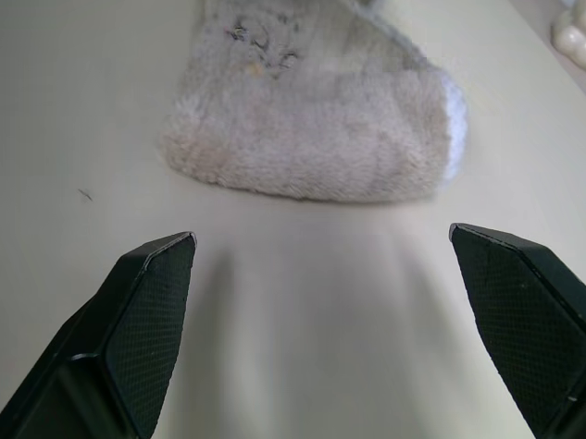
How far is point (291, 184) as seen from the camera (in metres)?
0.146

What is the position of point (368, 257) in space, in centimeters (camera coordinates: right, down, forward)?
(3.2, 1.6, 15.4)

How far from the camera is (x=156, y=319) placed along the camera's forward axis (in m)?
0.074

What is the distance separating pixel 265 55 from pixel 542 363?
14.6 centimetres

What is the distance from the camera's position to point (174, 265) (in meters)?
0.086

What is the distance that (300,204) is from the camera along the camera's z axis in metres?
0.151

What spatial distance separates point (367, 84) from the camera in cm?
16.0

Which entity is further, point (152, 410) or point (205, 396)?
point (205, 396)

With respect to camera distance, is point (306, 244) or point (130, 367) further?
point (306, 244)

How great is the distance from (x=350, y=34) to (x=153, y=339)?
160mm

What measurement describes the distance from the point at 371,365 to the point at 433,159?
89 mm

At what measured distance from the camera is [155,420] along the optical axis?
7.1 centimetres

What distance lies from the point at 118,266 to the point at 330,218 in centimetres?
9.8

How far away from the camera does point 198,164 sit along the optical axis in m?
0.137

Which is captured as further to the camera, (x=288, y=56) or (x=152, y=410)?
(x=288, y=56)

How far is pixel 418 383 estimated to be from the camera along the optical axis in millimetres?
131

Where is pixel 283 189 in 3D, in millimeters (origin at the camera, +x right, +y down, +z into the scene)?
(-4, -12, 146)

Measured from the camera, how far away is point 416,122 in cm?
15.5

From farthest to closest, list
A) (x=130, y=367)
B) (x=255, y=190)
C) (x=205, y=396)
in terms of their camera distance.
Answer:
(x=255, y=190), (x=205, y=396), (x=130, y=367)

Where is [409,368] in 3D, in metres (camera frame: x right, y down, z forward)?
(0.043, 0.055, 0.134)

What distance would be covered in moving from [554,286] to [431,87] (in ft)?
0.367

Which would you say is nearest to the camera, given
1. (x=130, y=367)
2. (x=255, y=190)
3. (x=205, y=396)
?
(x=130, y=367)

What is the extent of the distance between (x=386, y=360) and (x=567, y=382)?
0.077m
